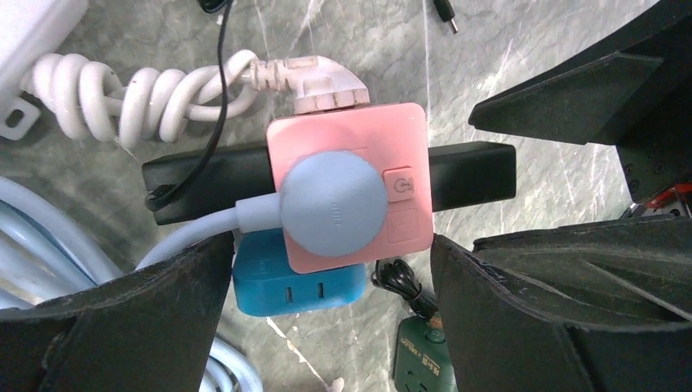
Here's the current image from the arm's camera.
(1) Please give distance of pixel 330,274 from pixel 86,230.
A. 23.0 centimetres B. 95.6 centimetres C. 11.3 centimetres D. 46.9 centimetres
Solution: C
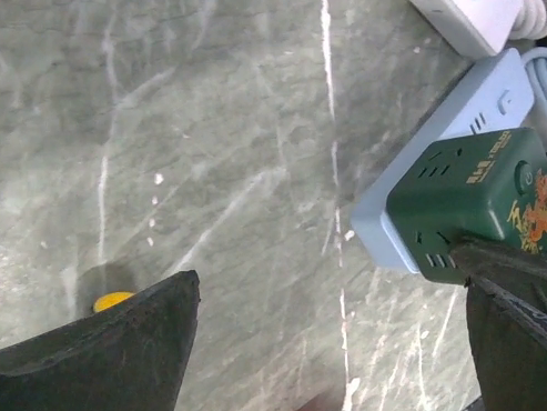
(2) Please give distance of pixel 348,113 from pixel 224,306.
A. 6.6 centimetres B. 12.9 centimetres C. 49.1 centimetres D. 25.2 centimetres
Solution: B
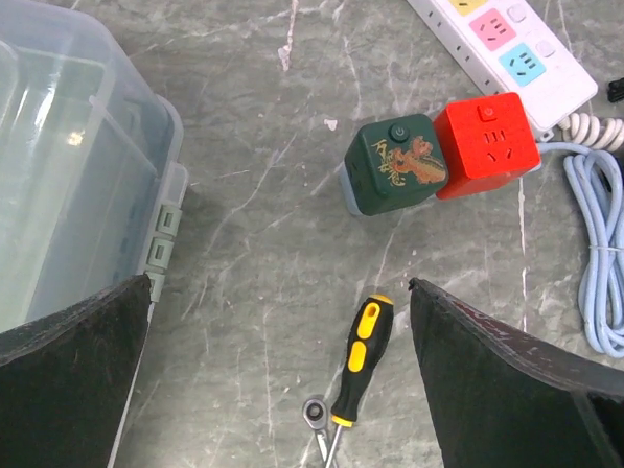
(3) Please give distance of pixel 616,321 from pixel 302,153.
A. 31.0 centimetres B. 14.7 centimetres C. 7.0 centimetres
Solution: A
